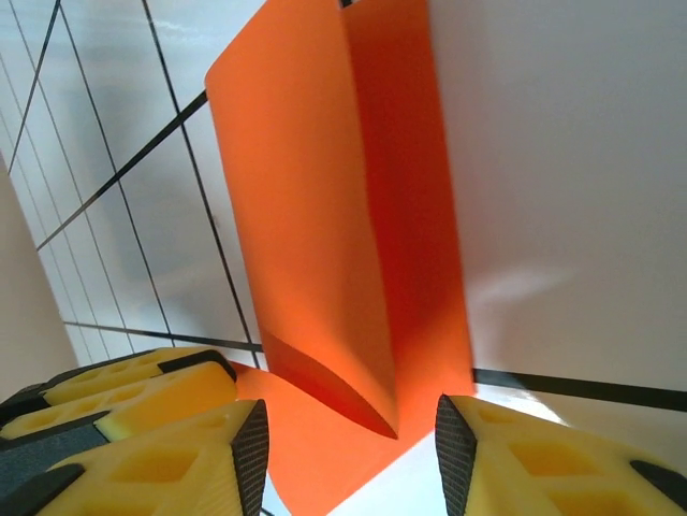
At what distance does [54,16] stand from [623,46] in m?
0.301

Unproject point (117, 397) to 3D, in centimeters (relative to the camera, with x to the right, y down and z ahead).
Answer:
(-7.1, 4.2, 13.2)

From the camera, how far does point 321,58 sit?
0.102m

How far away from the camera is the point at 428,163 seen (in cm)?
9.5

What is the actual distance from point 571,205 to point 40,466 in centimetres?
14.0

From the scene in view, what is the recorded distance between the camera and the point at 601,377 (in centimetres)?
8.2

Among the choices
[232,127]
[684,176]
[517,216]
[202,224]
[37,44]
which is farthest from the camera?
[37,44]

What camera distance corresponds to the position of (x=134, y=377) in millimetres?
151

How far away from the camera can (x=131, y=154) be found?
0.725 ft

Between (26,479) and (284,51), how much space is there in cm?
13.0

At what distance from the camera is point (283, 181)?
126mm

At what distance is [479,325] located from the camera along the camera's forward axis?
0.324 ft

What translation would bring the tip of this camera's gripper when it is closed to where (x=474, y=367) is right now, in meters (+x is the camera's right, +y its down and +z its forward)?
(0.030, -0.009, 0.010)

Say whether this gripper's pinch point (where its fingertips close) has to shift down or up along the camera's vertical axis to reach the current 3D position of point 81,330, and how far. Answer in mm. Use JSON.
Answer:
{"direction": "down", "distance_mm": 44}

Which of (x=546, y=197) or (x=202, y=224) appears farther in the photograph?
(x=202, y=224)

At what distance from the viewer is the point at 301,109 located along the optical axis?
0.367 feet

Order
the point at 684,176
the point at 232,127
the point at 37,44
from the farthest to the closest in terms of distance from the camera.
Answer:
the point at 37,44 > the point at 232,127 > the point at 684,176

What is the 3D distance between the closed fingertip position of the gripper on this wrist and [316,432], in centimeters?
7.2

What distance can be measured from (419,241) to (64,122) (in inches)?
11.81

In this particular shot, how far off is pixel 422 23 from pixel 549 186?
4.2 cm

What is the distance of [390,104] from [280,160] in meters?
0.042

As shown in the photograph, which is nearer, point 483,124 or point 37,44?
point 483,124

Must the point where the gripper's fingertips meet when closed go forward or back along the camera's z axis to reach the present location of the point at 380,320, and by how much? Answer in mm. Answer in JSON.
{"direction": "forward", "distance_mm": 18}

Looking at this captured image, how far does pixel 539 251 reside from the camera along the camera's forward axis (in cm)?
8.4

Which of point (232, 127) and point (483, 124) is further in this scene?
point (232, 127)

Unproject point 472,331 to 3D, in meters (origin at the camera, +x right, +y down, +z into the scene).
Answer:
(0.031, 0.016, 0.101)

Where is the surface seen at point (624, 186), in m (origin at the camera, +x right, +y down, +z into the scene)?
(0.047, -0.013, 0.071)
